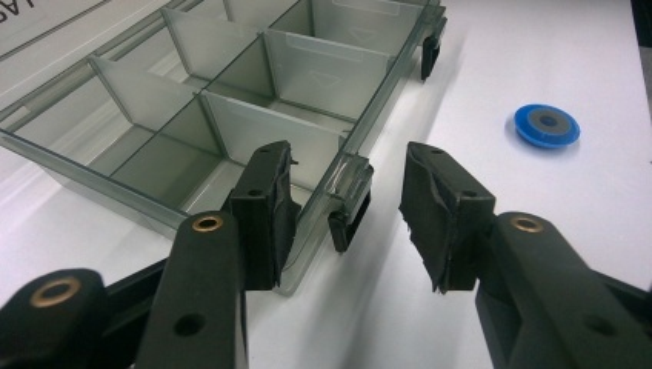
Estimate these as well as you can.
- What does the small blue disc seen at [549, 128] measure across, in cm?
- 2.8 centimeters
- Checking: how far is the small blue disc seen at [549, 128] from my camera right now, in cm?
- 15.9 centimeters
